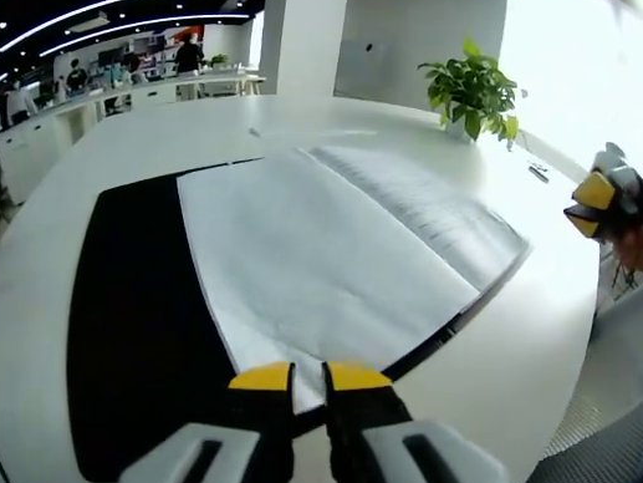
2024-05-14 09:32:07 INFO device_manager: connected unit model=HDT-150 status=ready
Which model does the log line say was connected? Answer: The log line gives the model as HDT-150.
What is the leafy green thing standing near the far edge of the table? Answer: It is a potted plant.
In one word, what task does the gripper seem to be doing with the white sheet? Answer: Folding
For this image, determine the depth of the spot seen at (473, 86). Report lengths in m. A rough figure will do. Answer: 0.64 m
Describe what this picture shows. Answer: A gripper with yellow-tipped jaws is over a white table holding a folded white sheet on a black mat, with a leafy plant near the far edge and people in the background.
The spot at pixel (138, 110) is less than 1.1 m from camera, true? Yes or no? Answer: yes
